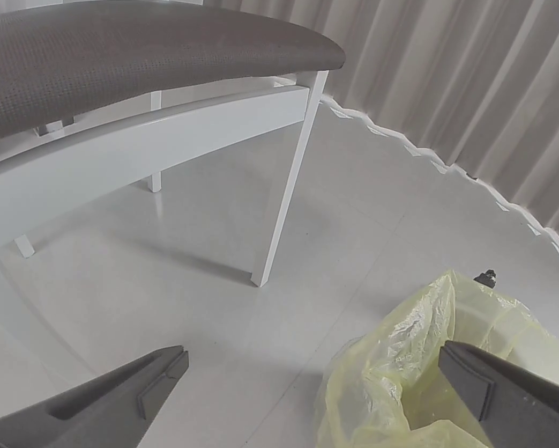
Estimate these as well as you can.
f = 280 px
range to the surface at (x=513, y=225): 38.8 inches
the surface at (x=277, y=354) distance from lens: 18.2 inches
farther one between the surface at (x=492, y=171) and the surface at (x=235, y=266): the surface at (x=492, y=171)
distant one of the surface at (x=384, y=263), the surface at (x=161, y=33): the surface at (x=384, y=263)
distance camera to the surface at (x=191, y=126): 7.5 inches
